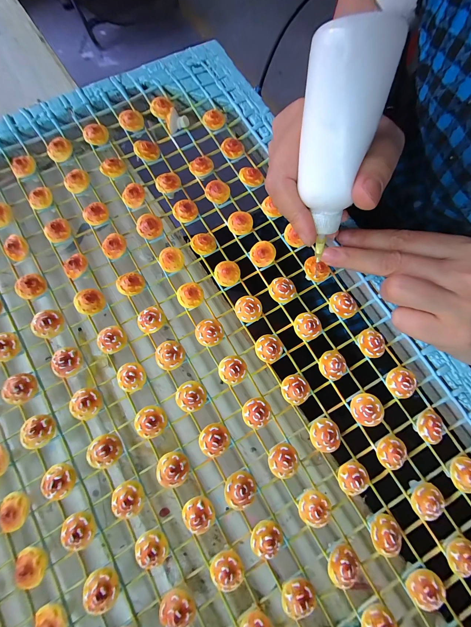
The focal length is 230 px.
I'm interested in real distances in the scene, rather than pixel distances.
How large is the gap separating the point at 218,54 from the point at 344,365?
30.8 cm

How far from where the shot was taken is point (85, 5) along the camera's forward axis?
3.960 ft

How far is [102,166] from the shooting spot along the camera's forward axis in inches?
7.60

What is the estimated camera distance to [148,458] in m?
0.189

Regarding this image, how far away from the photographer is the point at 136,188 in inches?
7.51

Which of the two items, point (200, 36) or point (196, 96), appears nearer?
point (196, 96)

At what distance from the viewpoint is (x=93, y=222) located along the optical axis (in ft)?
0.623

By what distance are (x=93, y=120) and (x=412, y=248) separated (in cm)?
28.5

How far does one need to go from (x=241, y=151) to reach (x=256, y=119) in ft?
0.127

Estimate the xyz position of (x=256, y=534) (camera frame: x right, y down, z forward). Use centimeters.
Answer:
(1.4, 13.3, 14.3)

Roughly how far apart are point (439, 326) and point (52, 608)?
27.6 centimetres

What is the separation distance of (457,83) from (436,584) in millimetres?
289

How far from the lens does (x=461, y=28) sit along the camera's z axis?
0.117m

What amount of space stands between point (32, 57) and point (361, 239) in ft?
1.338

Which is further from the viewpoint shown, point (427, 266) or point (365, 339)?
point (365, 339)

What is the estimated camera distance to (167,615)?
137mm

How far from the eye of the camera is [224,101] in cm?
21.1

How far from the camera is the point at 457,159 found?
5.29 inches

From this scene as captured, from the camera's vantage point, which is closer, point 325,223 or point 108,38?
point 325,223

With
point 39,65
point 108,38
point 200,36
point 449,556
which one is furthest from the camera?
point 200,36

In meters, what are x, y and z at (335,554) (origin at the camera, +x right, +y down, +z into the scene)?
(0.061, 0.144, 0.140)

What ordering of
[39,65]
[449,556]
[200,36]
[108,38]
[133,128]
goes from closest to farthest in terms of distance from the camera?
[449,556], [133,128], [39,65], [108,38], [200,36]

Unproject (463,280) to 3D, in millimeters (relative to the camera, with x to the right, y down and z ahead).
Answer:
(133, -20, 127)
